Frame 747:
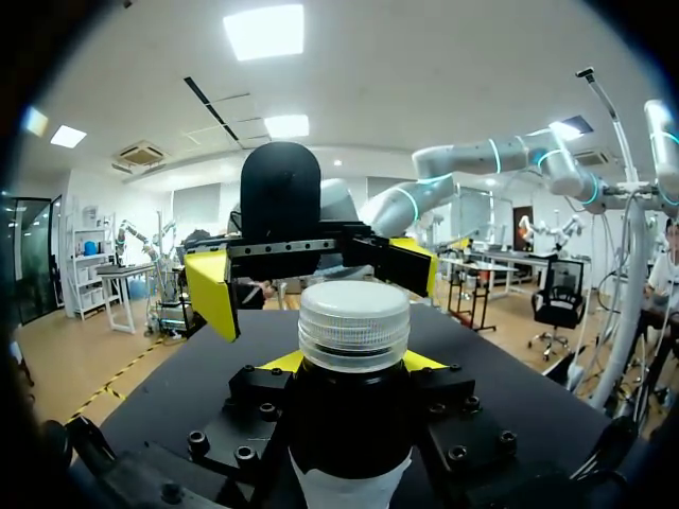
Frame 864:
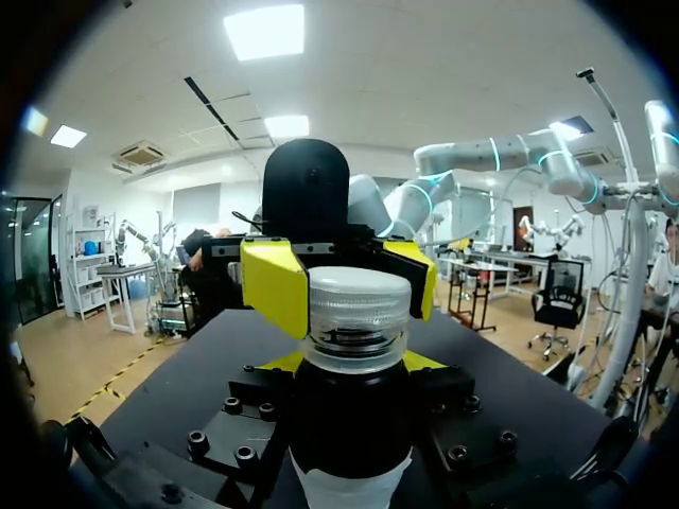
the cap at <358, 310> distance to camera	72 millimeters
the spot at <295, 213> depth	144 millimeters
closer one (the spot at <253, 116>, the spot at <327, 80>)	the spot at <327, 80>
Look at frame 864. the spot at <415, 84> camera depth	1667 millimeters
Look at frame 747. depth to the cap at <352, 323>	77 millimeters
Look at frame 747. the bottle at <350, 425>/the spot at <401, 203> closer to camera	the bottle at <350, 425>
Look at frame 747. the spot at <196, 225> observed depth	4392 millimeters
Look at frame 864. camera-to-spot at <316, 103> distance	2106 millimeters
